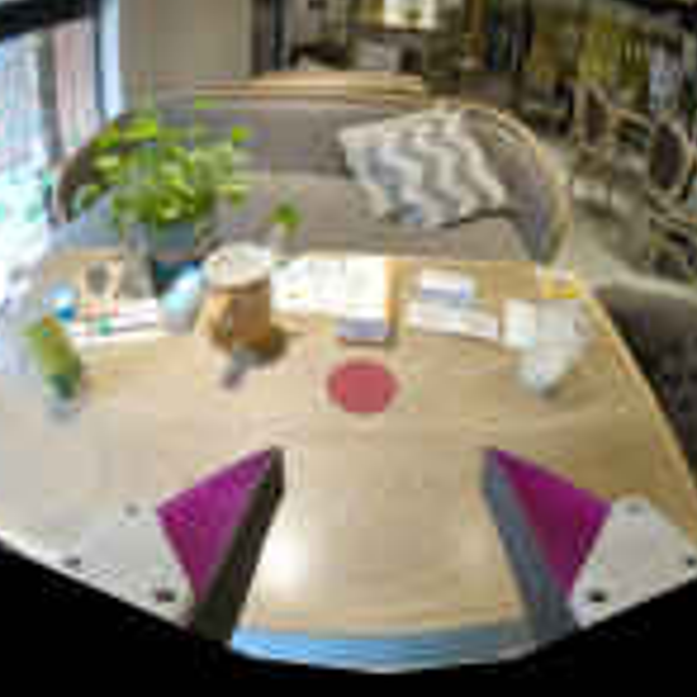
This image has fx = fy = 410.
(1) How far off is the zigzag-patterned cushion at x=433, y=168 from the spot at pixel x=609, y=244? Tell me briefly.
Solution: Somewhere around 1.83 metres.
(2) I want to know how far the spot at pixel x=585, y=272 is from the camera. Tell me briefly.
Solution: 2.05 metres or so.
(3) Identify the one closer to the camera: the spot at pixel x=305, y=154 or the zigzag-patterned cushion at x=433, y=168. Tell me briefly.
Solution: The zigzag-patterned cushion at x=433, y=168 sits closer.
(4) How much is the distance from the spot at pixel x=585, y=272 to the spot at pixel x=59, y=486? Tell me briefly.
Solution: Just about 2.45 metres.
